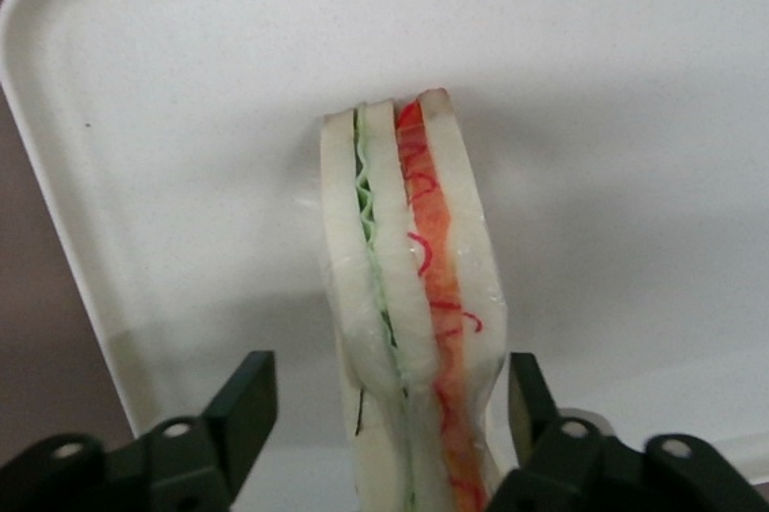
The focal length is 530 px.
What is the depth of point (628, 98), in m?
0.21
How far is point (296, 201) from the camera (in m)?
0.20
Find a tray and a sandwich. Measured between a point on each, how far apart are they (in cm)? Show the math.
Tray: pixel (674, 72), depth ≈ 20.5 cm
Sandwich: pixel (410, 315), depth ≈ 14.1 cm
Gap in the image plane ≈ 12.9 cm
Depth gap = 20.5 - 14.1 = 6.4 cm
Straight-line distance = √(gap in the image plane² + depth gap²) = √(12.9² + 6.4²) = 14.4 cm
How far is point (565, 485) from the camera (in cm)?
8.8
